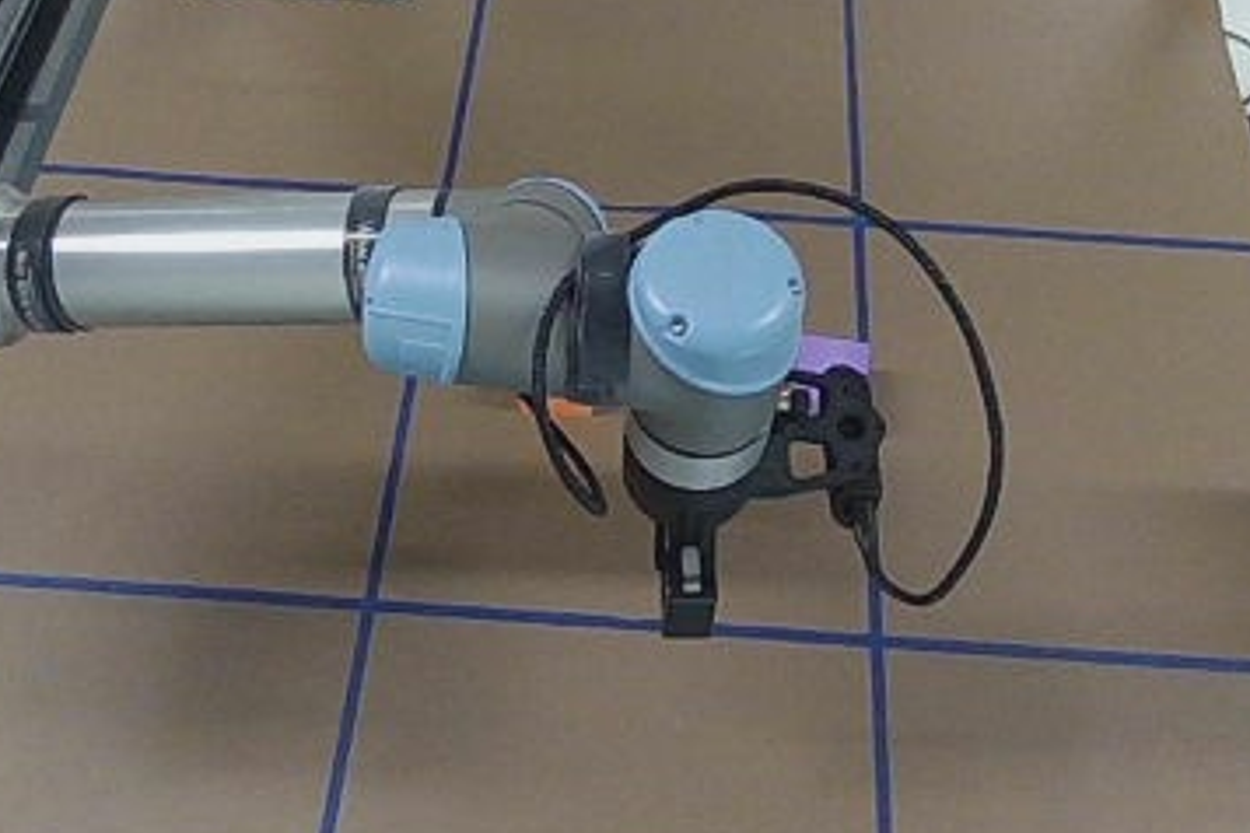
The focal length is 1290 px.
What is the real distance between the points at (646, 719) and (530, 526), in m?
0.178
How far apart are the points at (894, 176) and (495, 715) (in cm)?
62.9
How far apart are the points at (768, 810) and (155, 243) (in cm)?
59.1
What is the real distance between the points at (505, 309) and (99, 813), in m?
0.626
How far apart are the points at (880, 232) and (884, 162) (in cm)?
8.6
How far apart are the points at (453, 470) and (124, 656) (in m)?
0.288
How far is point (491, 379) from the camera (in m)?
0.576
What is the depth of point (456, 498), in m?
1.074
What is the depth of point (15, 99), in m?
2.416
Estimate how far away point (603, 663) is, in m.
0.995
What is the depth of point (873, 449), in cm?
67.2
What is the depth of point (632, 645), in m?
1.001
